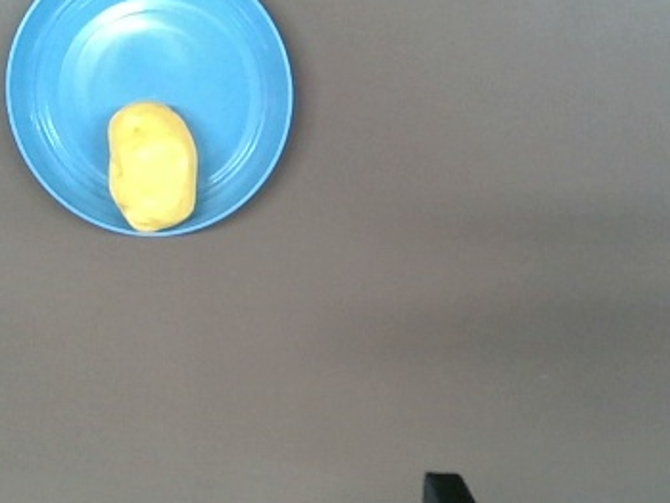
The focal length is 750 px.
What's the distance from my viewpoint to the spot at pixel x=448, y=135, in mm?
555
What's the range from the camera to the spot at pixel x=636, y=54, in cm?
55.4
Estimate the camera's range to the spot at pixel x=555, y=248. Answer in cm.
58.7
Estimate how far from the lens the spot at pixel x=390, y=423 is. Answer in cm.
61.2
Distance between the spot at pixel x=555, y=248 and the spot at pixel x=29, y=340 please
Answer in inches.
16.3
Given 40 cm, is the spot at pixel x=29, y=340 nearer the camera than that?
nope
